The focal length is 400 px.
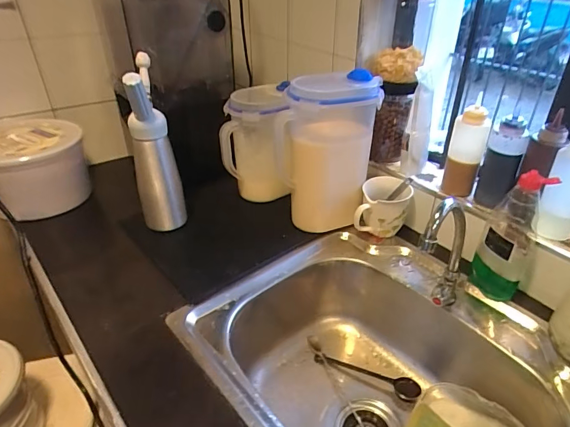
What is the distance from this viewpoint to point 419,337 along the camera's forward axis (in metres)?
0.749

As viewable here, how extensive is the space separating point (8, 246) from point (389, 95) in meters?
0.927

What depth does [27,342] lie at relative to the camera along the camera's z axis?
3.434 ft

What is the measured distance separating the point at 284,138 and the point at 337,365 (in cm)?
44.2

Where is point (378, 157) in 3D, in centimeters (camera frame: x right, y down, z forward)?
(20.4, -12.1, 84.5)

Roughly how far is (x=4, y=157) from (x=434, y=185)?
0.797 metres

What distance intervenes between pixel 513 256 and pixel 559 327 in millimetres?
117

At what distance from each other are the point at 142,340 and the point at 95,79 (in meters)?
0.608

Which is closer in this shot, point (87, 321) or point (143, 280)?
point (87, 321)

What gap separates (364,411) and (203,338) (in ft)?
1.062

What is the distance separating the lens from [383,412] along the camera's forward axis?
675 millimetres

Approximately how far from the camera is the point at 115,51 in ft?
2.760

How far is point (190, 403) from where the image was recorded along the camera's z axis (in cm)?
51.2

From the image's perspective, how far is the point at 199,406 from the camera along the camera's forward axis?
0.507 metres

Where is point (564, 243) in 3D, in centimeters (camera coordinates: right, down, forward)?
(44.5, 4.7, 59.4)

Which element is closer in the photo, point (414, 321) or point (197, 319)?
point (197, 319)

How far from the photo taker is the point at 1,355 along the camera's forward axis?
2.679ft

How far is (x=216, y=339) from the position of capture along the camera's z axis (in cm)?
60.0

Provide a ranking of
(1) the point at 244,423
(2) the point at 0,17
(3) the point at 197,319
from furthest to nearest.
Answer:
1. (2) the point at 0,17
2. (3) the point at 197,319
3. (1) the point at 244,423

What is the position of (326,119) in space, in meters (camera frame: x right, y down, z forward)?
(0.075, -0.166, 0.697)

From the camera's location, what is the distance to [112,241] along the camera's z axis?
2.810ft

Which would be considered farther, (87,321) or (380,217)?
(380,217)

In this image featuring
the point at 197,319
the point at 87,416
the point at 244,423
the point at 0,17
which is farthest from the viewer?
the point at 87,416
